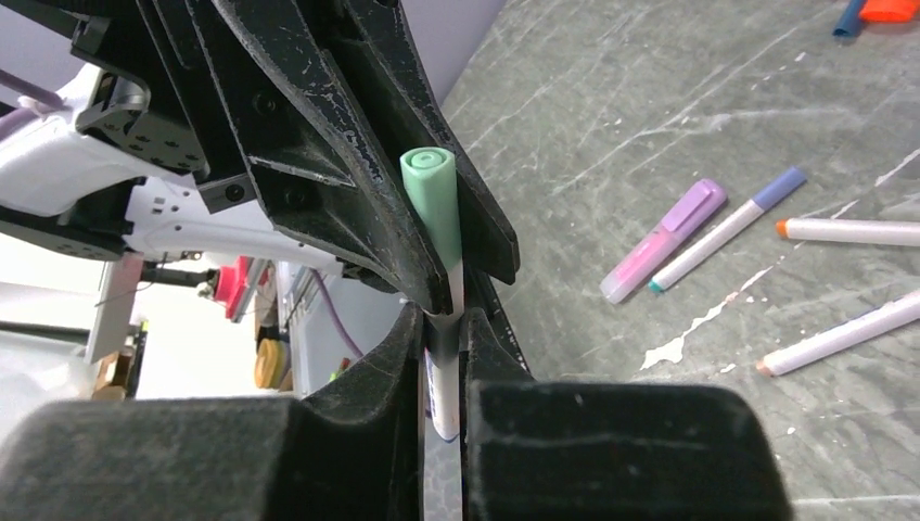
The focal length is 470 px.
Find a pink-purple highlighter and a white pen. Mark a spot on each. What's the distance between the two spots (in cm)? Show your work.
Pink-purple highlighter: pixel (704, 198), depth ≈ 33.1 cm
White pen: pixel (898, 312), depth ≈ 24.2 cm
Difference in the image plane ≈ 9.1 cm
Depth difference = 33.1 - 24.2 = 8.9 cm
Straight-line distance = √(difference in the image plane² + depth difference²) = √(9.1² + 8.9²) = 12.7 cm
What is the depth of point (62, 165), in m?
0.30
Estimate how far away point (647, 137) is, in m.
0.40
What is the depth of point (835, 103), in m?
0.29
